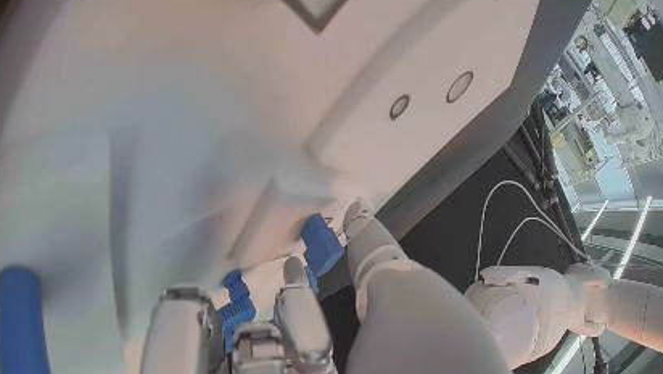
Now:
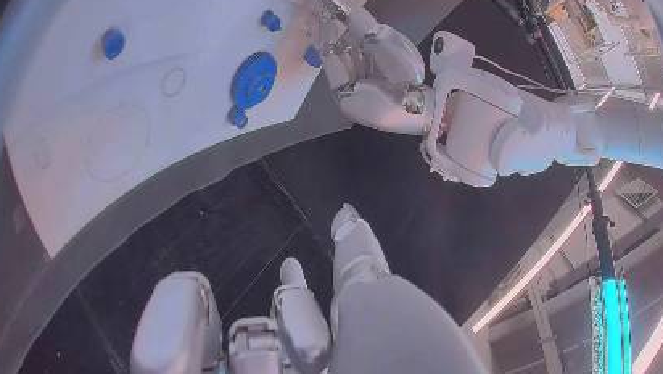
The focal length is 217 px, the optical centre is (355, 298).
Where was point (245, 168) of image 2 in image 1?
hidden
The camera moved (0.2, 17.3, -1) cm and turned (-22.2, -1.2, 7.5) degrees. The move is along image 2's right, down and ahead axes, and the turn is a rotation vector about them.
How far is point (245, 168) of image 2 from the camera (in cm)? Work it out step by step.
Match in image 1: hidden, so can't triangulate
Depth by eye ≈ 78.2 cm
